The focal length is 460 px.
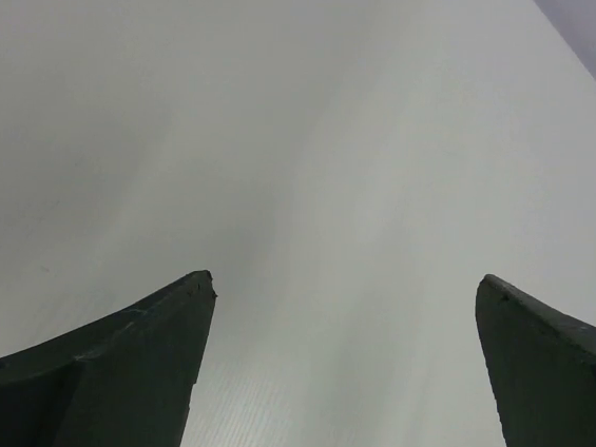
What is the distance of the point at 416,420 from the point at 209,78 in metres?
0.304

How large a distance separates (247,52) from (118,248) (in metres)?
0.165

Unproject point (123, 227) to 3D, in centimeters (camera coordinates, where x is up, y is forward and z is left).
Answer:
(-0.2, 27.6, 10.1)

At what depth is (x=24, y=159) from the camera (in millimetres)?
258

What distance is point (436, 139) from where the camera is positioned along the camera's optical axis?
41.7 cm

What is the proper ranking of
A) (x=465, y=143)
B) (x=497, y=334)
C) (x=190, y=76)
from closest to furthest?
1. (x=497, y=334)
2. (x=190, y=76)
3. (x=465, y=143)

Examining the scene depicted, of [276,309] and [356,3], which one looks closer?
[276,309]

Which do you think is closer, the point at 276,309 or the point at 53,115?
the point at 53,115

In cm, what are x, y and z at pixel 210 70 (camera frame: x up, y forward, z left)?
(10.5, 31.8, 5.9)

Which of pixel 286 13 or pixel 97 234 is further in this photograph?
pixel 286 13

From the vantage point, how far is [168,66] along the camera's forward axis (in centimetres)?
30.4

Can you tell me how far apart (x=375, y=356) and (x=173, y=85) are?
24.2 cm

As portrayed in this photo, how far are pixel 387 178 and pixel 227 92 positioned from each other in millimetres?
147

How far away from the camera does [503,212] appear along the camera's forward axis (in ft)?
1.476

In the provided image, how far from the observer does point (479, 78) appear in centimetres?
46.4

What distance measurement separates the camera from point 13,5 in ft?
0.876

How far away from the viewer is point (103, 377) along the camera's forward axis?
86 mm

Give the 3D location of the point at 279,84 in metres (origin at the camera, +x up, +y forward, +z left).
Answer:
(0.103, 0.342, 0.013)

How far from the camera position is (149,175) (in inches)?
11.34

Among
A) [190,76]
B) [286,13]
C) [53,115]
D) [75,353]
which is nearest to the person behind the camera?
[75,353]

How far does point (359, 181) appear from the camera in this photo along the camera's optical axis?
365mm

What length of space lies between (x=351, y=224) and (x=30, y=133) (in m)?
0.216

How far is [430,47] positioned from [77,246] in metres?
0.354
